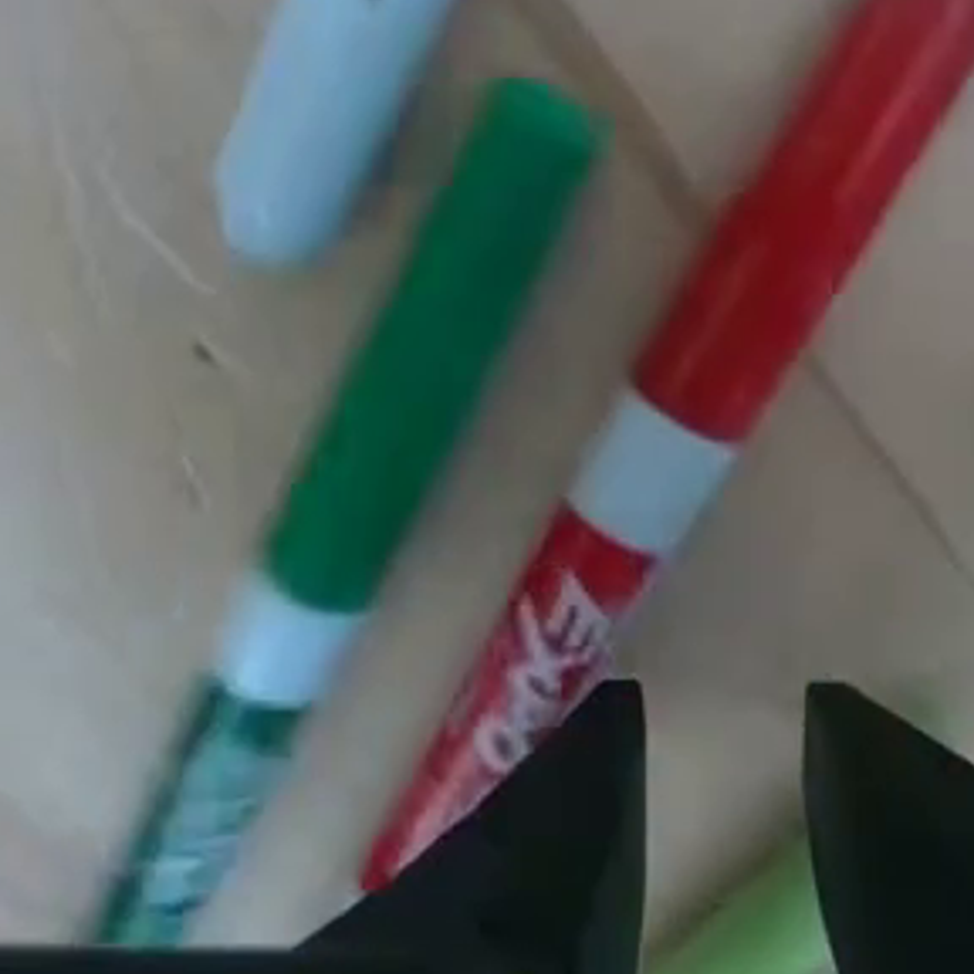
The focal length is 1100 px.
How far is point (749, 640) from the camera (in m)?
0.108
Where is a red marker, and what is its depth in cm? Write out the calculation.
Position in the image: (715, 356)
Opposite edges: (639, 358), (752, 426)
Size in pixels = √((752 - 639)² + (426 - 358)²) = 132 px
Actual size ≈ 1.1 cm
Depth = focal length × actual size / size in pixels = 1100 × 1.1 / 132 = 9.2 cm
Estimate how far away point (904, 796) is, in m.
0.079
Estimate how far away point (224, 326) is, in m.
0.094
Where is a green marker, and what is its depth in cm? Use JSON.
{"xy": [393, 424], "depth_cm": 9.2}
